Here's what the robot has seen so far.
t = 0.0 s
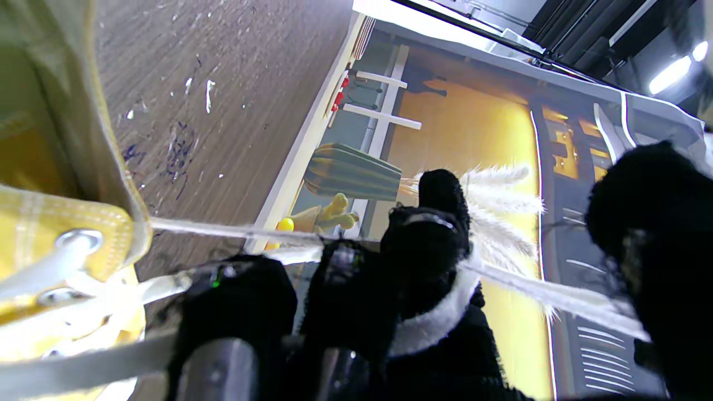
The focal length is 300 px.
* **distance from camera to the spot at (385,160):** 65.0 centimetres
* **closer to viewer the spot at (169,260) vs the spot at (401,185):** The spot at (169,260)
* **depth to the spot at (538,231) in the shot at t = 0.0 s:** 60.8 centimetres
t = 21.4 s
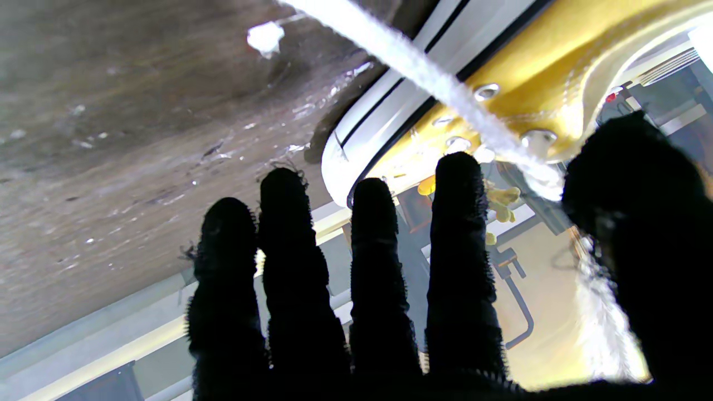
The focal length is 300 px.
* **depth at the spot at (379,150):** 16.2 centimetres
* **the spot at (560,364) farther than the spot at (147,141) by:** 42.8 centimetres
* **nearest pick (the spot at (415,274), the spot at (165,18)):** The spot at (165,18)
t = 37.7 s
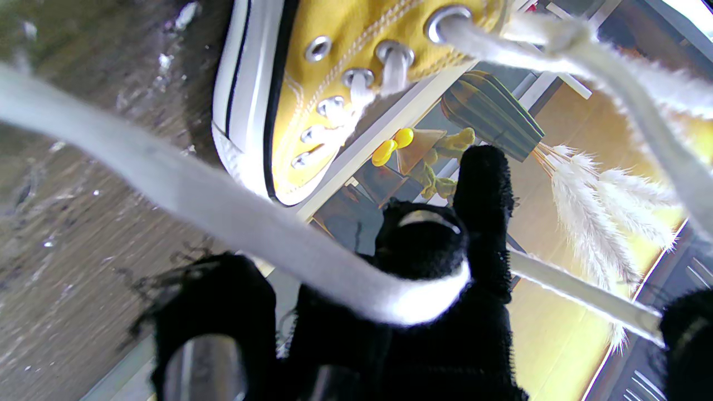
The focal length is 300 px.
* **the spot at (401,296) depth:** 7.9 centimetres
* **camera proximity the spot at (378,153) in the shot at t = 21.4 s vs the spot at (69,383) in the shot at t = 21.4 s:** The spot at (378,153) in the shot at t = 21.4 s
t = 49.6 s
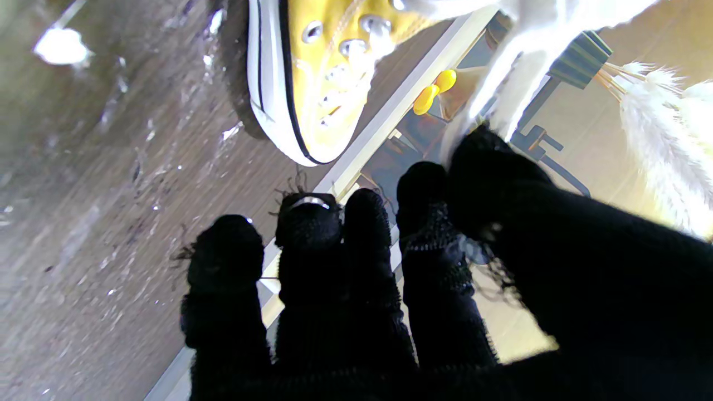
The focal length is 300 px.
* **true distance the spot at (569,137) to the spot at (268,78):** 51.0 centimetres
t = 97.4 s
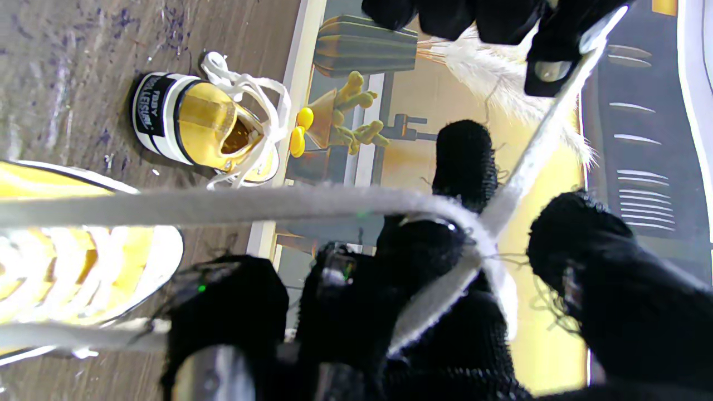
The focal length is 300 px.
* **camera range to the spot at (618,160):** 50.6 centimetres
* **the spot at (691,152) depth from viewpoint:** 49.9 centimetres
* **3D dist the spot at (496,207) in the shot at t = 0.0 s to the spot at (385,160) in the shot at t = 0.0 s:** 24.9 centimetres
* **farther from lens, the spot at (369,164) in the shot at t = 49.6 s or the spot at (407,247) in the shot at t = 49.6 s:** The spot at (369,164) in the shot at t = 49.6 s
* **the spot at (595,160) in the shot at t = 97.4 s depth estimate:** 50.9 centimetres
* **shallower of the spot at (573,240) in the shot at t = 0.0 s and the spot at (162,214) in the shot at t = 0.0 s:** The spot at (162,214) in the shot at t = 0.0 s
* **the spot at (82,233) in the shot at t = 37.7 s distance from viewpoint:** 13.4 centimetres
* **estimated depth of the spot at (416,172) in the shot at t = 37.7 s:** 51.0 centimetres
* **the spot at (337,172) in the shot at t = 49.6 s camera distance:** 49.7 centimetres
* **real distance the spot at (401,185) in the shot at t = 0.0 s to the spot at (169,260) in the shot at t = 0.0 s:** 44.5 centimetres
